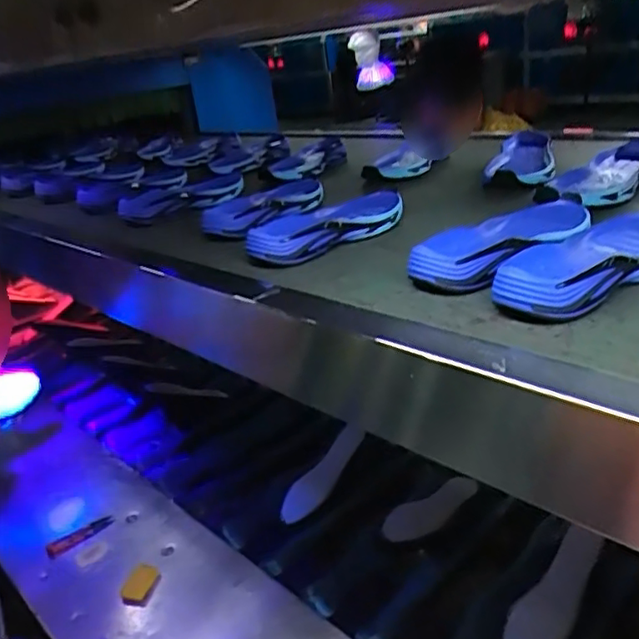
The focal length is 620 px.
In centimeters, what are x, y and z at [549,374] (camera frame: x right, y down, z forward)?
(14.9, 3.6, 39.9)

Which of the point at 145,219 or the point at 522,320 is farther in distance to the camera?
the point at 145,219

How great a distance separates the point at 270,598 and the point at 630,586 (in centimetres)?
46.2

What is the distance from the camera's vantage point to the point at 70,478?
3.631 feet

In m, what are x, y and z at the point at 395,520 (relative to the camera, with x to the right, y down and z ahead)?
(0.105, 0.278, 0.848)

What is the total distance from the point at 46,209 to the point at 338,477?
73.4cm

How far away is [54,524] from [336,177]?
0.807 metres

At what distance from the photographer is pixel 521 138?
947mm

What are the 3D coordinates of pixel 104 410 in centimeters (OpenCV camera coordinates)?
(-46.3, 19.5, 132.6)

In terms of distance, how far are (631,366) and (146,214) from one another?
0.754 m

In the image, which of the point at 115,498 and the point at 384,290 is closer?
the point at 384,290

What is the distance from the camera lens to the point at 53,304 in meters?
2.088

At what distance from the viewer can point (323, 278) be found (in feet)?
2.091

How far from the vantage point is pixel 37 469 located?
3.652 feet

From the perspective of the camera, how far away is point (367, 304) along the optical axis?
0.547 metres

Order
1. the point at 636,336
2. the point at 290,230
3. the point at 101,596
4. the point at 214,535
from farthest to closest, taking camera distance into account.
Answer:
the point at 214,535 > the point at 101,596 > the point at 290,230 > the point at 636,336

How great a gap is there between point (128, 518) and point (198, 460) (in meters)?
0.286

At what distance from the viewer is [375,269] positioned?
24.73 inches

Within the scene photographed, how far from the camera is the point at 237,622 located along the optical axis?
777 millimetres

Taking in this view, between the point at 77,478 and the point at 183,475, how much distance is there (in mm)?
194

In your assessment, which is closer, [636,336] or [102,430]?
[636,336]

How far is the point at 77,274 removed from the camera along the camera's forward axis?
0.901 metres

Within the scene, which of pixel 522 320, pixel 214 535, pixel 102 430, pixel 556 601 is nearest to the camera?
pixel 522 320
